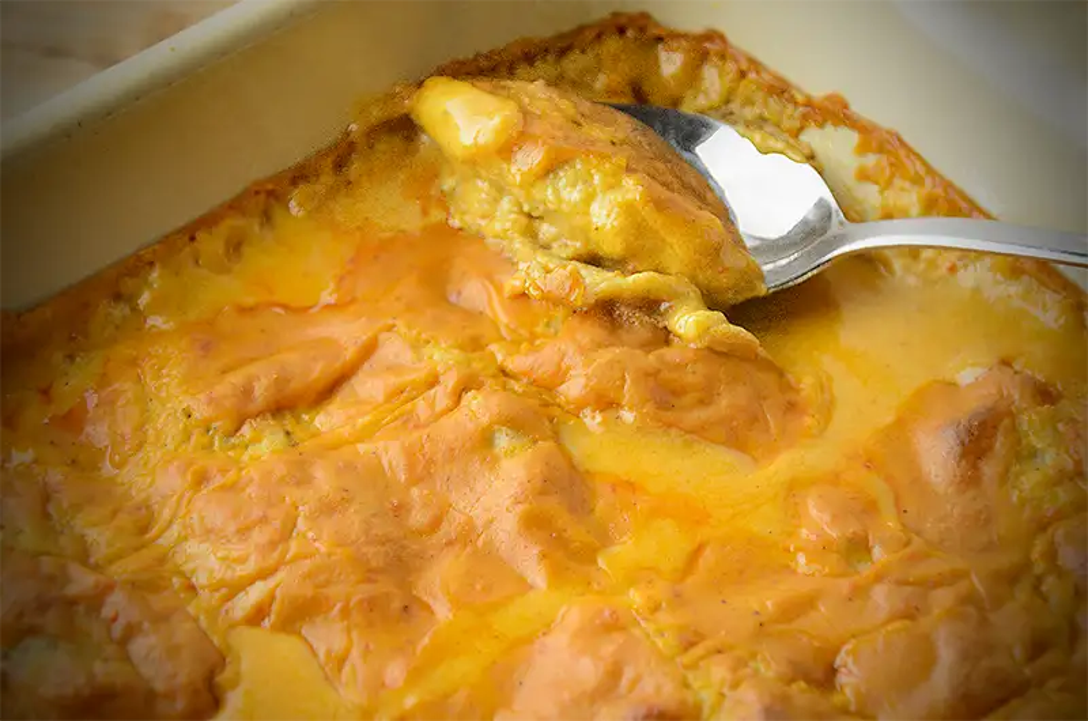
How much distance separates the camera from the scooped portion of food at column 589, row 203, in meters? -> Relative to the camera, the scooped portion of food at column 589, row 203 sits at a depth of 0.283 m.
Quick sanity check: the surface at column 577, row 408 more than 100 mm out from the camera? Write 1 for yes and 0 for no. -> 1
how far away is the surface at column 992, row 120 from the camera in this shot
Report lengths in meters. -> Seen from the camera, the surface at column 992, row 120 lies at a depth of 0.286 m.
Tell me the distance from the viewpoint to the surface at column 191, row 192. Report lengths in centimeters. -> The distance from the camera to the surface at column 191, row 192 is 27.8 cm.
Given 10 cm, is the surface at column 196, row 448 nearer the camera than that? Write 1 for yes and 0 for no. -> 0
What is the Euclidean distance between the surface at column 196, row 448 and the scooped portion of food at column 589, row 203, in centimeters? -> From the surface at column 196, row 448 to the scooped portion of food at column 589, row 203 it is 7.8 cm.
